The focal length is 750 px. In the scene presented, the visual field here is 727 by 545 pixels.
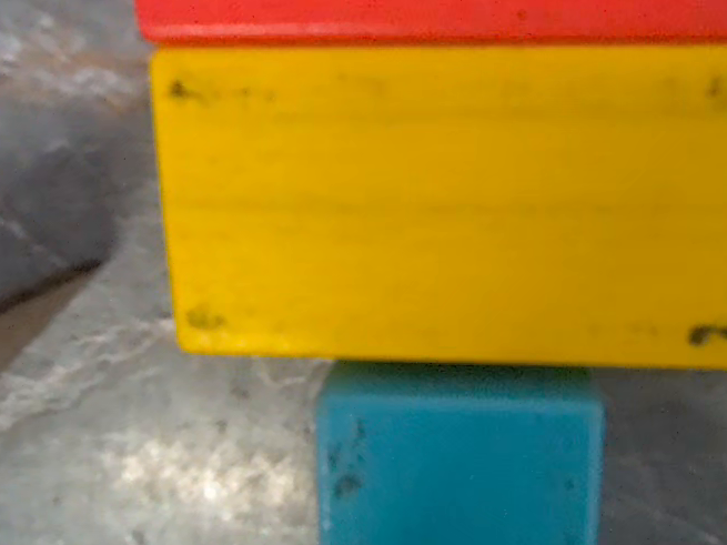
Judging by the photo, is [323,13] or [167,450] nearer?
[323,13]

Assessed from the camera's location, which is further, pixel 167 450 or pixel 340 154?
pixel 167 450

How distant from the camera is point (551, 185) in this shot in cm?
6.8

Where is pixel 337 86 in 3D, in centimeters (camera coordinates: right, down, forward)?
(-0.2, -1.6, 7.0)

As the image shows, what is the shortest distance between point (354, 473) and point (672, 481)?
41mm

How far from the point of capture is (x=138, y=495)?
100mm

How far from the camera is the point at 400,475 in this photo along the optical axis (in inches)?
2.93

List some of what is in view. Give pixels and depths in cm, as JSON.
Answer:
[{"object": "teal bar", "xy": [455, 514], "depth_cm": 7.4}, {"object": "yellow block", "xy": [470, 201], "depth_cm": 7.0}]

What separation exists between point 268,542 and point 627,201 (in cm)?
6.2

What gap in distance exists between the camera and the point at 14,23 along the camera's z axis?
3.52 inches

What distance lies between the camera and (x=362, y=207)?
0.072 meters

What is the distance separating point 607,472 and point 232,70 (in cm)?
6.1

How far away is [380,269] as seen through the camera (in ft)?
0.239

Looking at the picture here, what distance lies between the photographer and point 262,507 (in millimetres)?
98

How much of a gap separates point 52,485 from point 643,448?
7.6 centimetres

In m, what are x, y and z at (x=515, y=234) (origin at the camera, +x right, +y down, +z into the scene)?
(0.015, -0.003, 0.070)

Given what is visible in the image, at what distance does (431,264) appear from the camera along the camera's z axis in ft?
0.235

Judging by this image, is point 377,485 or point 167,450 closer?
point 377,485
